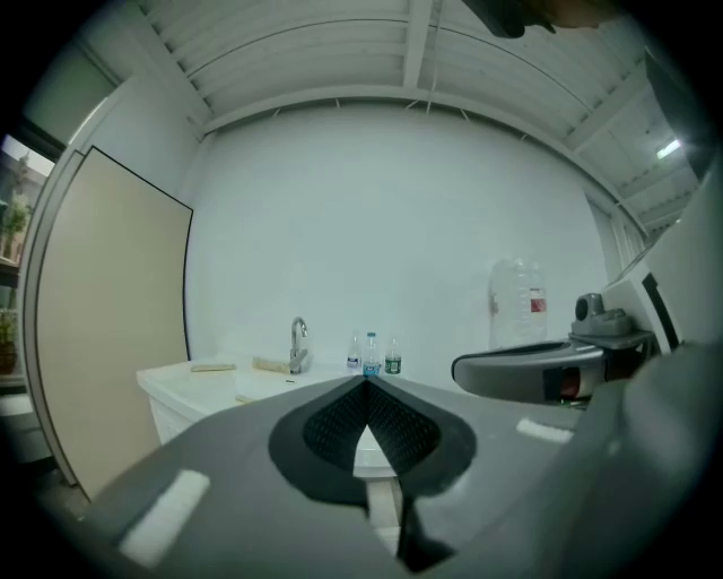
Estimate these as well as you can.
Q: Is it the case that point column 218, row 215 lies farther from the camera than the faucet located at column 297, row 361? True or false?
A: true
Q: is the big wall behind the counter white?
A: Yes, it's a plain whitish wall.
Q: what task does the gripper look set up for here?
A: probably picking up a bottle
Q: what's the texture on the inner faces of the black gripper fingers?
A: They have a fine grid of small bumps or holes.
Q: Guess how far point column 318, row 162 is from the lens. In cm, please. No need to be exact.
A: 96 cm
